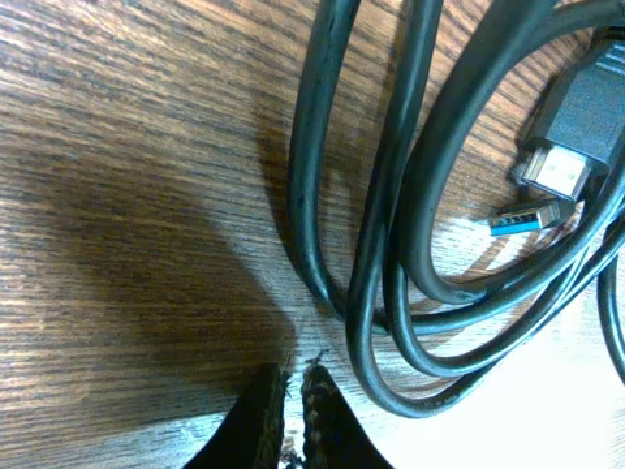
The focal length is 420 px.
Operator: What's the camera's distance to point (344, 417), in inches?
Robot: Roughly 2.7 inches.
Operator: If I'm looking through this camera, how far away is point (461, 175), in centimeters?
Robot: 10.9 centimeters, roughly.
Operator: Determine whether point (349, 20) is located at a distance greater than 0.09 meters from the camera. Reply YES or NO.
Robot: NO
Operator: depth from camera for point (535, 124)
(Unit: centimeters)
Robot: That's 11.4 centimeters.
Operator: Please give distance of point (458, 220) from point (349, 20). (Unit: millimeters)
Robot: Straight line: 64 millimeters.
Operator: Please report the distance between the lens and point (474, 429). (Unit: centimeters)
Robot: Depth: 17.8 centimeters.
